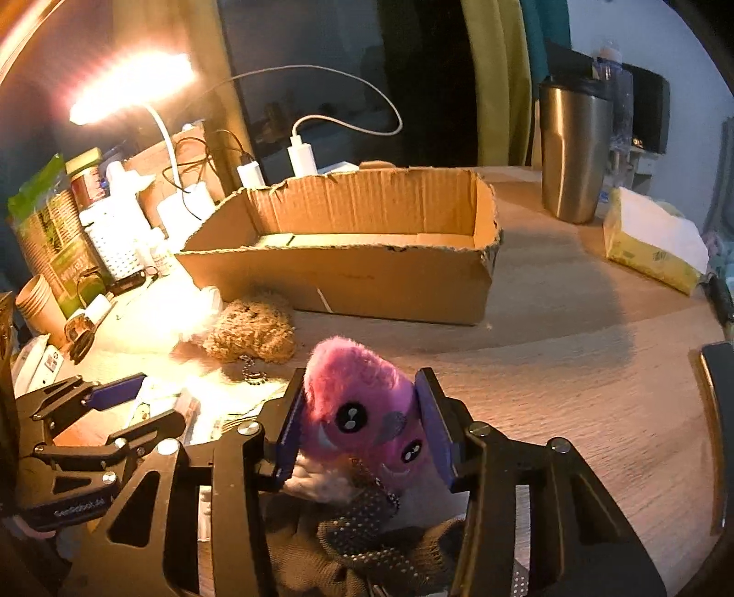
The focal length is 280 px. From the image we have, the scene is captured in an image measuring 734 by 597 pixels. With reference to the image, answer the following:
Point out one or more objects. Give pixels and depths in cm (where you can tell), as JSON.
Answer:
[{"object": "pink plush toy", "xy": [363, 404], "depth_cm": 10.0}, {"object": "desk lamp", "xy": [133, 83]}, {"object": "steel tumbler", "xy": [574, 152], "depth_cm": 19.7}, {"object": "yellow tissue box", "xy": [652, 244]}, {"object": "grey dotted sock", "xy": [367, 547]}]

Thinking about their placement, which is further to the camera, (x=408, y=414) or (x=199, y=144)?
(x=199, y=144)

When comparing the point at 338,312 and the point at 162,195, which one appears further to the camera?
the point at 162,195

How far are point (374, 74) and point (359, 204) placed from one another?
677 millimetres

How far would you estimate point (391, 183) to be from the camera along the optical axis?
0.246 meters

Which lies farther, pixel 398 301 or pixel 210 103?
pixel 210 103

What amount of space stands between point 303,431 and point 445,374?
9.9cm

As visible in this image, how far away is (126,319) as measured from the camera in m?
0.271

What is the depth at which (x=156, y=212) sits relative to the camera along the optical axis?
388 mm

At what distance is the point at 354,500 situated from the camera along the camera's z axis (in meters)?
0.093

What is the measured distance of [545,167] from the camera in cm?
24.5

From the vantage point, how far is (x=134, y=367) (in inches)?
8.26

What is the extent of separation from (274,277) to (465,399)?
15.0cm

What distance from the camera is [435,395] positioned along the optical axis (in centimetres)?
9.6

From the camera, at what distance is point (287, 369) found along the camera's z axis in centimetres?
18.7

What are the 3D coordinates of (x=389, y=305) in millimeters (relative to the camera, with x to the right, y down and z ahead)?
(18, 3, 187)

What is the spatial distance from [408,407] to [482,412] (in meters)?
0.063

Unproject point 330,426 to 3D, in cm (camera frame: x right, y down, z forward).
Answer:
(-1.2, 4.6, 9.6)
